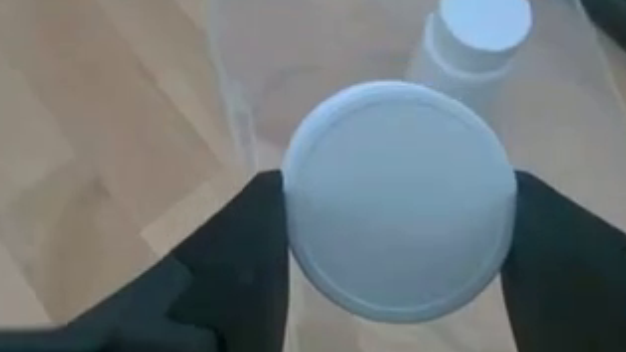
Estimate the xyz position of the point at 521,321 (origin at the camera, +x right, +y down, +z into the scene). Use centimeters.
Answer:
(2.8, 1.9, 8.8)

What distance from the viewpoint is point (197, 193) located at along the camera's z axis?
0.292 meters

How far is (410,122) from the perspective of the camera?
98 mm

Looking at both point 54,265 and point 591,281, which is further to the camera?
point 54,265

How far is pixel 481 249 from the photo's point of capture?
3.88 inches

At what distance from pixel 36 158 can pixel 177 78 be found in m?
0.073

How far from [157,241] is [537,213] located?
22.0cm

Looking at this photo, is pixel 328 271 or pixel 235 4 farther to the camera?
pixel 235 4

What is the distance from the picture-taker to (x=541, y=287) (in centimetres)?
8.1

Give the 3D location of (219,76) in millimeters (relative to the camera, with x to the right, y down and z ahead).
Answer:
(-45, -48, 309)

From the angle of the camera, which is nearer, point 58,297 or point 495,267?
point 495,267

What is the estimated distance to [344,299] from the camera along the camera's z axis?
0.332 feet

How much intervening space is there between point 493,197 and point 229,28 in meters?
0.243

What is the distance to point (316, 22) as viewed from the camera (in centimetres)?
32.0

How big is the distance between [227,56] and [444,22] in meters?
0.117

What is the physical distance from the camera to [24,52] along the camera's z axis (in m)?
0.308

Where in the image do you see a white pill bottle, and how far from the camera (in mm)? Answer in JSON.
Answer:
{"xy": [400, 199], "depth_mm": 99}

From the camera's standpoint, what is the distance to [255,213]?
3.51 inches
